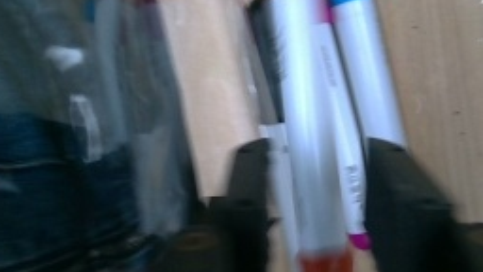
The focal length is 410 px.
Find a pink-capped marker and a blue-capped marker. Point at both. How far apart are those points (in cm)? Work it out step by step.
Pink-capped marker: pixel (304, 76), depth ≈ 14.7 cm
Blue-capped marker: pixel (368, 59), depth ≈ 14.5 cm
Gap across the image ≈ 2.3 cm
Depth gap = 14.7 - 14.5 = 0.2 cm
Distance = √(gap across the image² + depth gap²) = √(2.3² + 0.2²) = 2.3 cm
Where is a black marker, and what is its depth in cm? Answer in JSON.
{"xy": [261, 40], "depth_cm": 15.2}
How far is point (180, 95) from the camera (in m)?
0.180
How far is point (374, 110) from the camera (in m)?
0.149
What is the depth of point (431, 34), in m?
0.155
